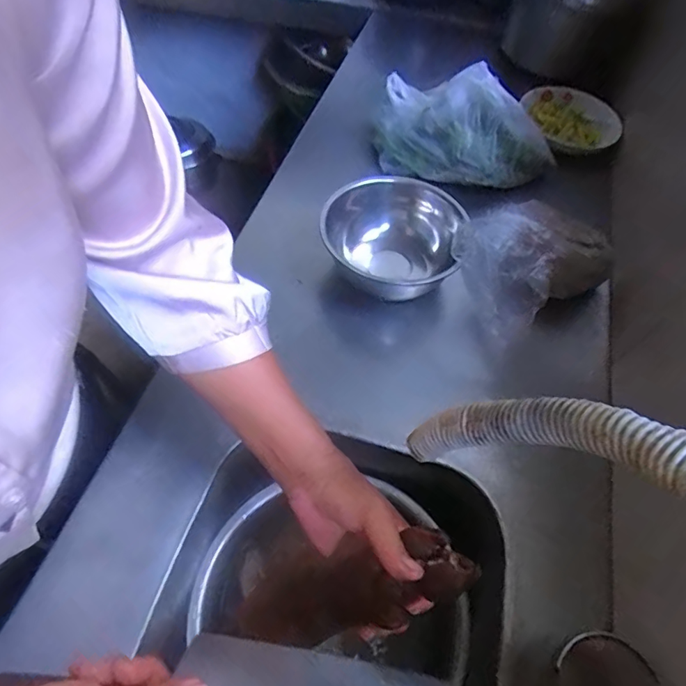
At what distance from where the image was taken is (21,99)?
198mm

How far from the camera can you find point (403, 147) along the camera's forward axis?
74.6cm

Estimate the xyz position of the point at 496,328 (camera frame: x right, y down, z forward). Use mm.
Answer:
(181, -17, 572)

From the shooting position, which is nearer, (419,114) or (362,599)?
(362,599)

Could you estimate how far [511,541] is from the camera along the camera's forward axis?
49.0 cm

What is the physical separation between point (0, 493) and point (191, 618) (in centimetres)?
31.9

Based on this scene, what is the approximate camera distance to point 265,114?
4.542 feet

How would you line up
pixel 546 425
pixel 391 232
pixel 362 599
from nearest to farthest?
pixel 546 425 → pixel 362 599 → pixel 391 232

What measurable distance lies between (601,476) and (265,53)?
1328 mm

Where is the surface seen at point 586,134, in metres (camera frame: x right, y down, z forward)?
(0.408, -0.350, 0.814)

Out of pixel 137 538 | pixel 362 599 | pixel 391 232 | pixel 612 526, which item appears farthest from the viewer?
pixel 391 232

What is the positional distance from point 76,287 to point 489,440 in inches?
9.31

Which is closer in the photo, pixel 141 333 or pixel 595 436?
pixel 595 436

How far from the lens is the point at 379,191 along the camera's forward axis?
0.67m

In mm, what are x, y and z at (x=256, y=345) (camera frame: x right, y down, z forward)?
(-68, 2, 382)

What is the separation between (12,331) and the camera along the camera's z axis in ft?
0.79

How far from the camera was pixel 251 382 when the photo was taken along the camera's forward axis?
1.262 feet

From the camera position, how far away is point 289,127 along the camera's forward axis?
1.37 m

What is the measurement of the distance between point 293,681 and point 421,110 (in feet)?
2.32

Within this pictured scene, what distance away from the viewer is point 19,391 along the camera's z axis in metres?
0.25

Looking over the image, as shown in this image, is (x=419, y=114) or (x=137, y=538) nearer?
(x=137, y=538)

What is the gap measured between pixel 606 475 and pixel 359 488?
0.24 m

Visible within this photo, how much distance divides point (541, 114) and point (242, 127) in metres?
0.88
